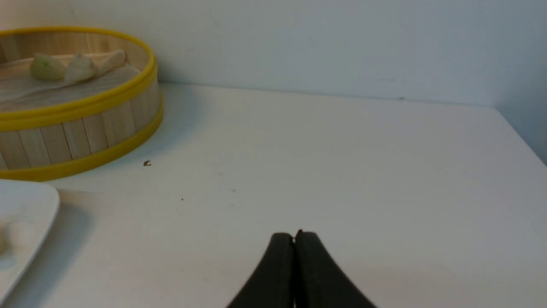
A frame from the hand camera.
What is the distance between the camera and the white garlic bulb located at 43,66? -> 470 mm
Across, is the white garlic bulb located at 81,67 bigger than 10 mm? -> yep
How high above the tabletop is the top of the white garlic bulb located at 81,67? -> 53 mm
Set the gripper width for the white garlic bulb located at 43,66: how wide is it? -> 41 mm
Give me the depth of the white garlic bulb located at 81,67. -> 464 mm
